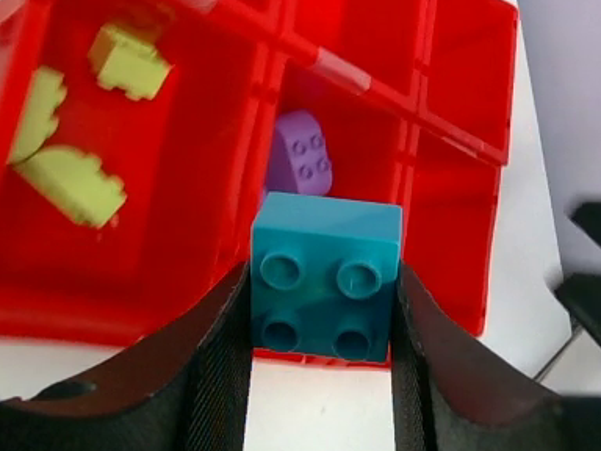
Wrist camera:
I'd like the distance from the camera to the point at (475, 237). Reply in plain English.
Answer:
Around 475 mm.
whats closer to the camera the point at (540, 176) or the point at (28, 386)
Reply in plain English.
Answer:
The point at (28, 386).
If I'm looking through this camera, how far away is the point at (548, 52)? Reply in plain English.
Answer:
Roughly 666 mm from the viewpoint.
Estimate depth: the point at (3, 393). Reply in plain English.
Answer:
Approximately 318 mm.
